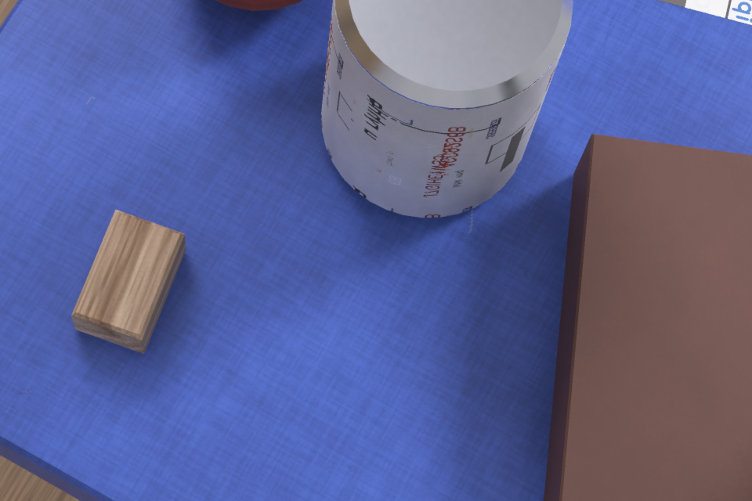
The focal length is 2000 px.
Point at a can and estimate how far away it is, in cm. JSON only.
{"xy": [436, 96], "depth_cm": 60.4}
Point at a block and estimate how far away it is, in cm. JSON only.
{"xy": [129, 281], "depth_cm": 67.2}
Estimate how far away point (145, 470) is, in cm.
67.2
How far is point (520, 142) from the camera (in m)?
0.668
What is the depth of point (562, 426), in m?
0.653
